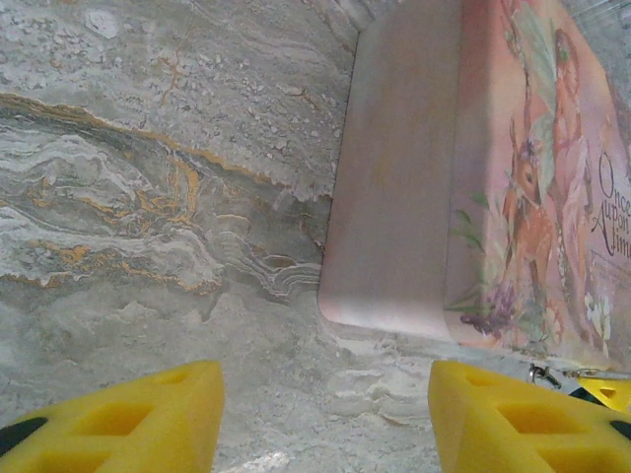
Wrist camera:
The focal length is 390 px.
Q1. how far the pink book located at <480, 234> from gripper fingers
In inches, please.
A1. 2.8 inches

